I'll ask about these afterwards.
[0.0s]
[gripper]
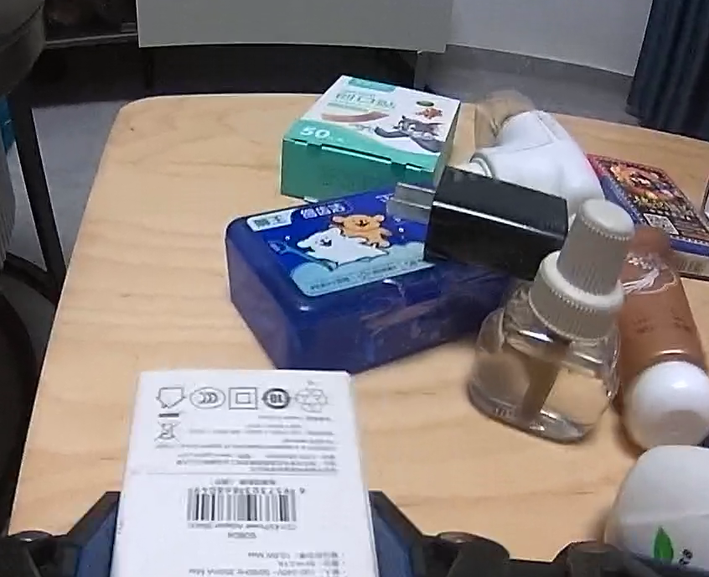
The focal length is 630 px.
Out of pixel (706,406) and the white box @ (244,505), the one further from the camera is pixel (706,406).
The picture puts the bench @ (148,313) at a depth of 222 mm.
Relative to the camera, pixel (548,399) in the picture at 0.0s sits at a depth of 188 mm.
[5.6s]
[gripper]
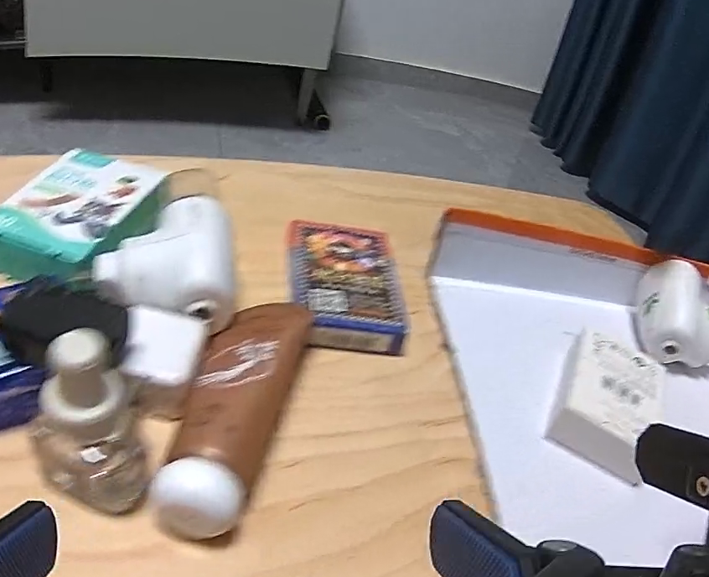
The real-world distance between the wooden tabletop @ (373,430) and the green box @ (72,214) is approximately 194 mm.
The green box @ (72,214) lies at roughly 311 mm from the camera.
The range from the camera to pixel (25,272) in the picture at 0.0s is 768 mm.
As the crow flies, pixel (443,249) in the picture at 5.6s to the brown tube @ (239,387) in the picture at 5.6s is 176 mm.
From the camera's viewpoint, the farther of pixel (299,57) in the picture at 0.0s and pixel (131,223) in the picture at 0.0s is pixel (299,57) in the picture at 0.0s.
